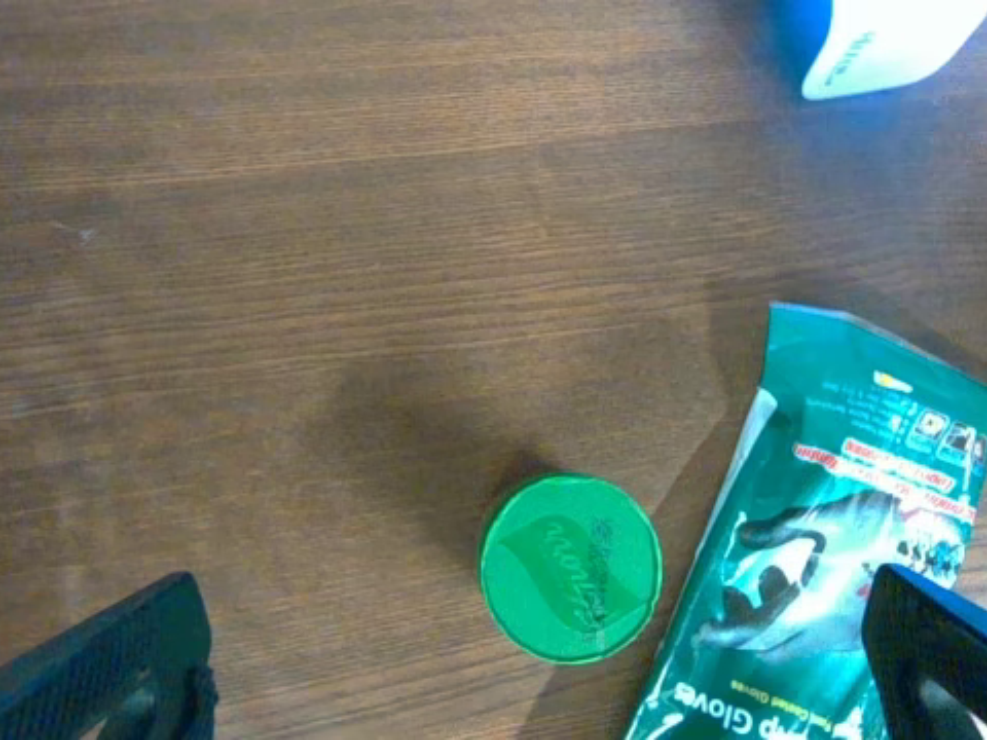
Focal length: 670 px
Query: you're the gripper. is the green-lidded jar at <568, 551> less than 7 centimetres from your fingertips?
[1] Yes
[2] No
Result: 2
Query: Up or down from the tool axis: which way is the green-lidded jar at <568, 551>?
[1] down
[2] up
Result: 1
